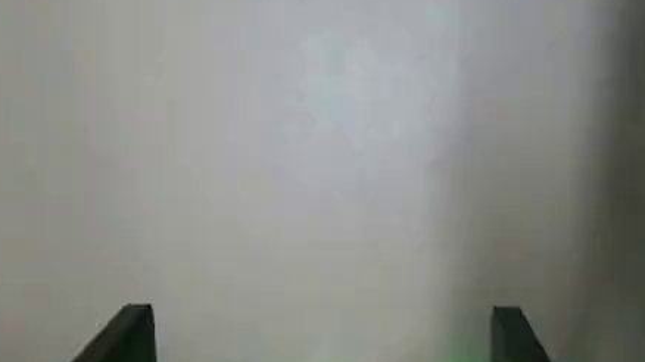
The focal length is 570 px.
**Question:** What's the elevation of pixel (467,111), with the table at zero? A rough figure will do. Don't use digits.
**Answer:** zero centimetres

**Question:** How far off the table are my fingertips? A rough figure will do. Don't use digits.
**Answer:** forty-two centimetres

